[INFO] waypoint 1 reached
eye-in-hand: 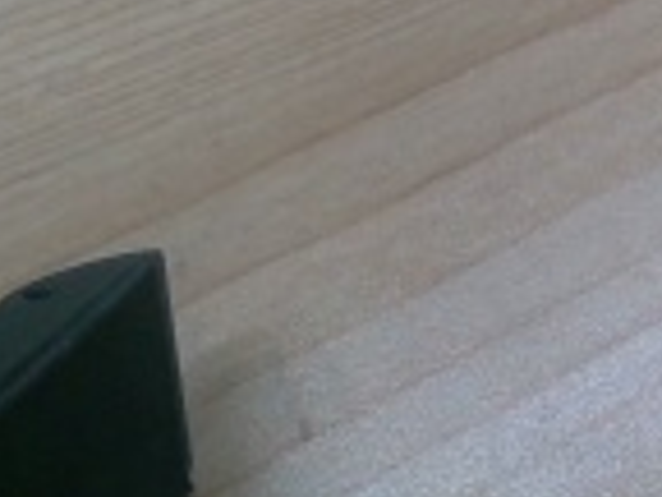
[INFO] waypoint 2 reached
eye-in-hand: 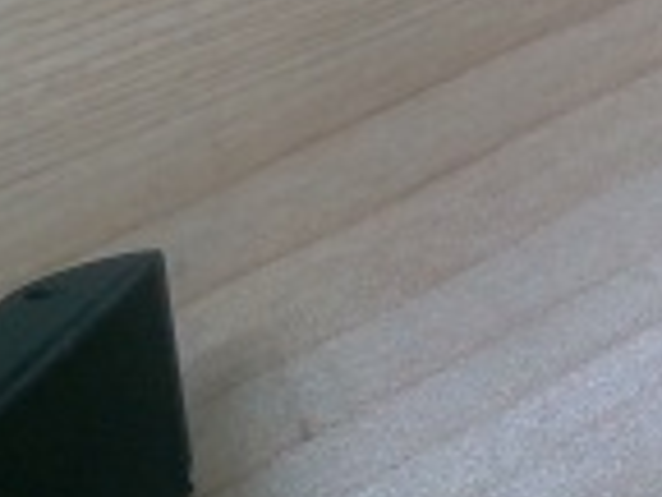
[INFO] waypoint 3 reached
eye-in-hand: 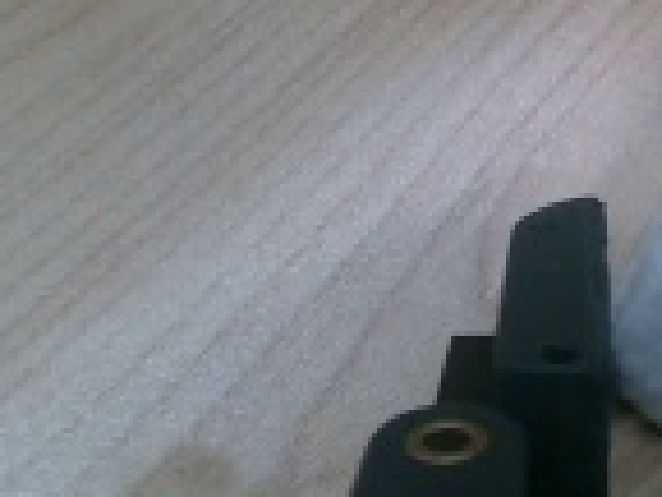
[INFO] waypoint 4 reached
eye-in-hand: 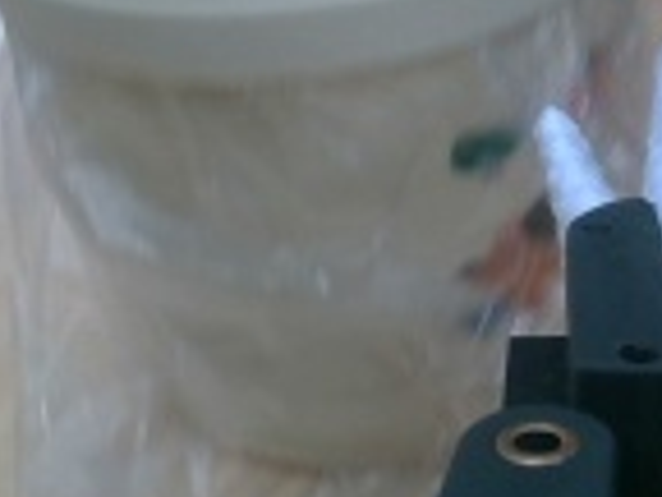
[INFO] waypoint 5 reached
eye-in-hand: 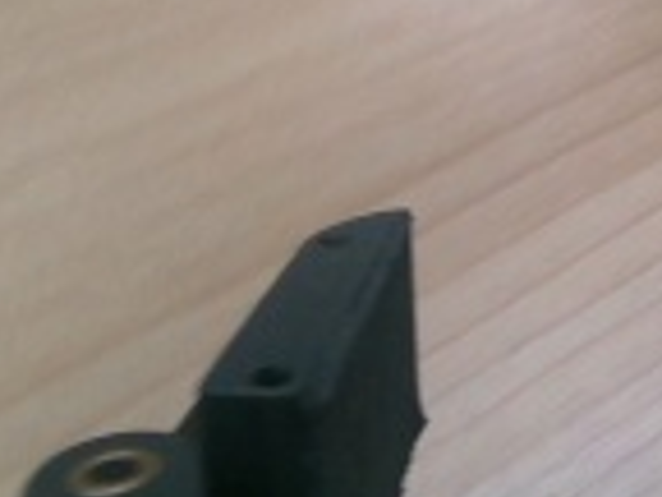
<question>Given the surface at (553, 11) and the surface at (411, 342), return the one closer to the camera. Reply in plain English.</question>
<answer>Looks like the surface at (411, 342).</answer>
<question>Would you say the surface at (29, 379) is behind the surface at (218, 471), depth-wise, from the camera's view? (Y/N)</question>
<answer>Y</answer>
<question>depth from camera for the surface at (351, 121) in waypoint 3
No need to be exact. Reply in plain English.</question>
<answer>The depth is 0.12 meters.</answer>
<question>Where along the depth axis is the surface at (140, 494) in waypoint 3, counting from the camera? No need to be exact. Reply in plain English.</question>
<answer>Close to 0.11 meters.</answer>
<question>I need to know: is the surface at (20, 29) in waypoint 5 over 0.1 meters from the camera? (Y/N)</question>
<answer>Y</answer>
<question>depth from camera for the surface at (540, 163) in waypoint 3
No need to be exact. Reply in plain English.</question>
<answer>0.12 meters, roughly.</answer>
